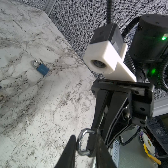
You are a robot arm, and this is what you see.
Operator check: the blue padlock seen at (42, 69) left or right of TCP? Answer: Left
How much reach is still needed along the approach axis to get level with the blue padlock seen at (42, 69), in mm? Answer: 278mm
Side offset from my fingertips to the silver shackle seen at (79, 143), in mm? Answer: Left by 5mm
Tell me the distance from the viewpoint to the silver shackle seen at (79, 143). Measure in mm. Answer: 85mm
